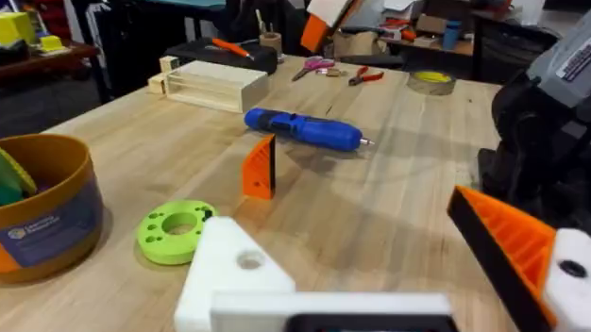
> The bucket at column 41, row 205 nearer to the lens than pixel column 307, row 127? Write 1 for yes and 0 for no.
1
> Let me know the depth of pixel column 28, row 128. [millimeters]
2342 millimeters.
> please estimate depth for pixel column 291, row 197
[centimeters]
45.5 centimeters.
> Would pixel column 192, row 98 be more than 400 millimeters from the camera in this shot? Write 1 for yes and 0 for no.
1
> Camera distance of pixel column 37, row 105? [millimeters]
2683 millimeters.
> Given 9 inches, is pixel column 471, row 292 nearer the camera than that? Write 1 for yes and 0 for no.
0
